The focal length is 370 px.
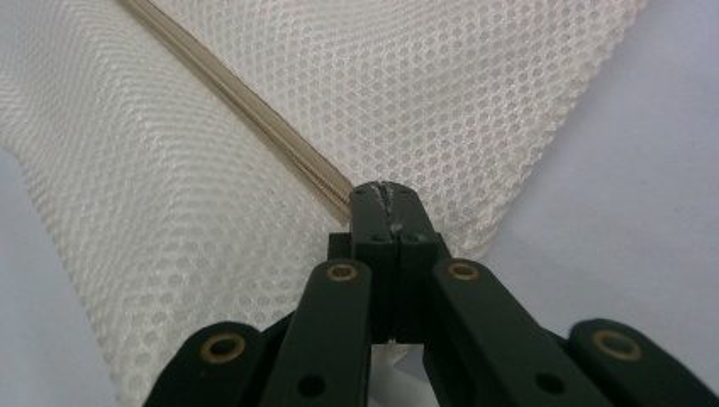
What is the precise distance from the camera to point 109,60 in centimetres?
12.6

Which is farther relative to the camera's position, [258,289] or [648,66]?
[648,66]

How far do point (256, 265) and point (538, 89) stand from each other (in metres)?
0.09

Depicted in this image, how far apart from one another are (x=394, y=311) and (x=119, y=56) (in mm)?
128

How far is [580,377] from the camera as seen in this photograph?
4.6 cm

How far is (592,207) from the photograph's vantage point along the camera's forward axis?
106 mm

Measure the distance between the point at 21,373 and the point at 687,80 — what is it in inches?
9.12

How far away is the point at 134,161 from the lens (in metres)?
0.10

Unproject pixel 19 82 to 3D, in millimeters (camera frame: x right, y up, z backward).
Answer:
(-139, 49, -150)

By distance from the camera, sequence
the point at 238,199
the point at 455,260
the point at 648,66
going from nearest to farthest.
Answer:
1. the point at 455,260
2. the point at 238,199
3. the point at 648,66

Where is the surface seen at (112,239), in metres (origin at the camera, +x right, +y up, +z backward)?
(-0.065, -0.010, -0.097)

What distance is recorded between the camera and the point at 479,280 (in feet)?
0.22

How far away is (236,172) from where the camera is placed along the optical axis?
10.1 centimetres

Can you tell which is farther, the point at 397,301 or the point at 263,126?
the point at 263,126

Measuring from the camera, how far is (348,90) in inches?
4.54

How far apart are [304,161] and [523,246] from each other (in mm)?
68

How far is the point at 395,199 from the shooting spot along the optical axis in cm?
8.8
